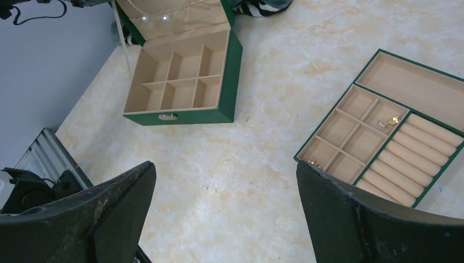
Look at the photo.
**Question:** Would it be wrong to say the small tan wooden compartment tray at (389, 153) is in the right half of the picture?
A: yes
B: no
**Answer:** B

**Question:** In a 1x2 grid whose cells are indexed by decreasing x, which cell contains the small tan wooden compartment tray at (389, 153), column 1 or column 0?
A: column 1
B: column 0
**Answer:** B

